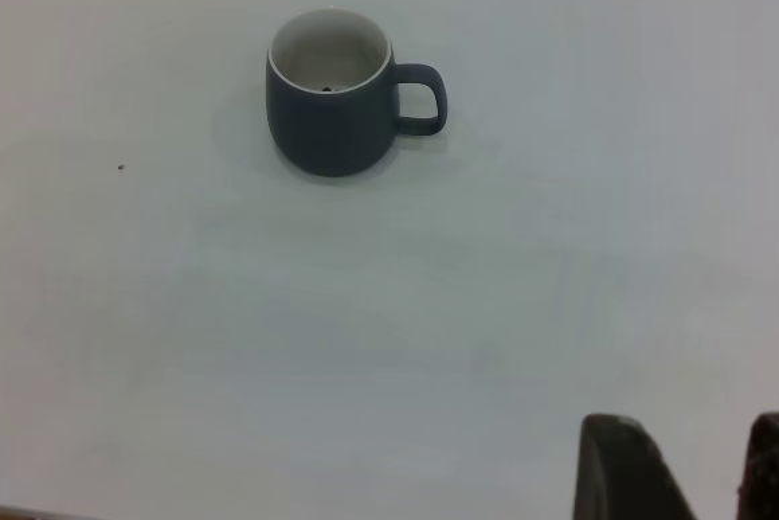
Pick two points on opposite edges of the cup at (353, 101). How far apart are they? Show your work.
Real size ≈ 11.1 cm
Endpoints: (309, 12), (381, 156)
Apparent size = √((381 − 309)² + (156 − 12)²) = 161 px
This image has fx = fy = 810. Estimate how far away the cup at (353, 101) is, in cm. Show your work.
Distance from the camera = focal length × real size / apparent size = 810 × 11.1 / 161 = 55.8 cm
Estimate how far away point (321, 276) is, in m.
0.545
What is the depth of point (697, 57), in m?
0.644
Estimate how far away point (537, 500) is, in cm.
46.6
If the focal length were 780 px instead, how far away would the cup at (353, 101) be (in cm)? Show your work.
Distance from the camera = focal length × real size / apparent size = 780 × 11.1 / 161 = 53.8 cm
